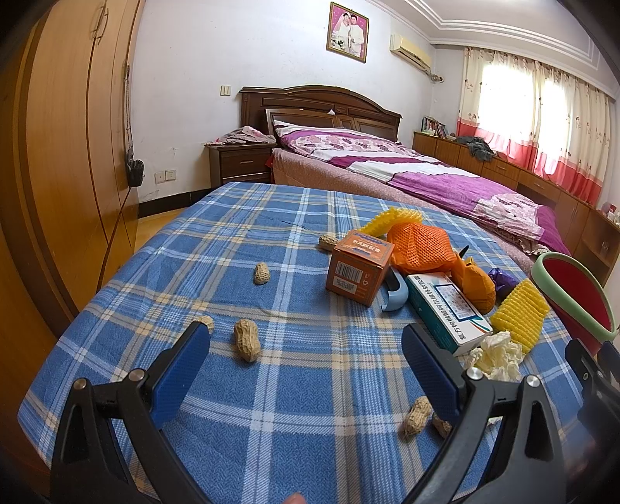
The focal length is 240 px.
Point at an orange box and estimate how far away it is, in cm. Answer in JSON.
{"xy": [360, 258], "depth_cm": 18.4}
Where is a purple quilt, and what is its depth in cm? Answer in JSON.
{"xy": [468, 195], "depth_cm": 77.1}
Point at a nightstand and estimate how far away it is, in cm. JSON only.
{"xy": [235, 161], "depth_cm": 152.7}
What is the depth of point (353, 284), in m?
0.194
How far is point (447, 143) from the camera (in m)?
2.603
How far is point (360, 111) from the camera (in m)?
2.227
